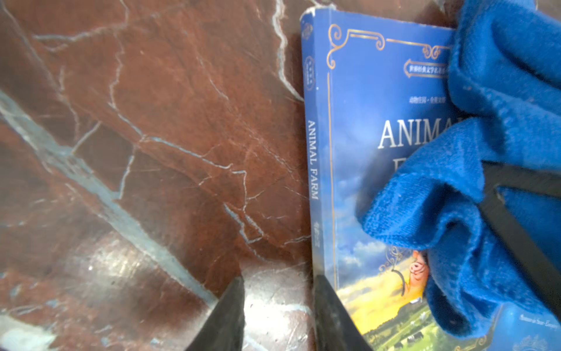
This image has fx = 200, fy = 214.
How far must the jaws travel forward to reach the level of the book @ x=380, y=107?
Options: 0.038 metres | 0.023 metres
0.038 metres
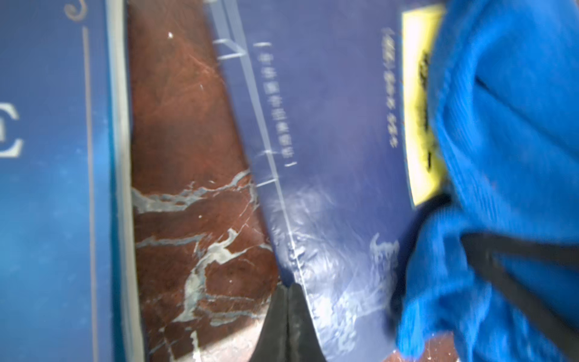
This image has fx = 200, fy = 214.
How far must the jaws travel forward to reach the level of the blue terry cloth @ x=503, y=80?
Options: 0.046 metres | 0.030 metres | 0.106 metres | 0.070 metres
0.046 metres
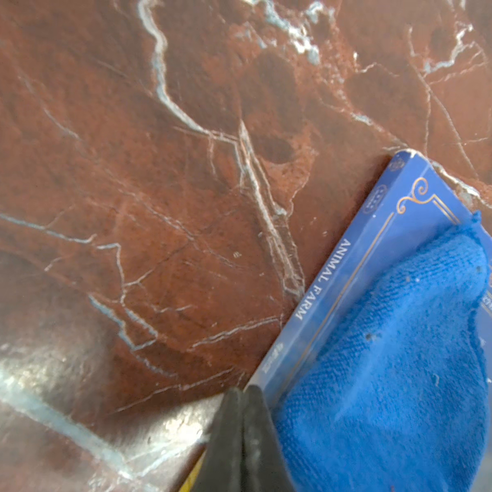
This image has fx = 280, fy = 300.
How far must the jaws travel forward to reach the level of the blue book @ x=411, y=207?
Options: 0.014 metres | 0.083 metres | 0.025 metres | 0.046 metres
0.046 metres
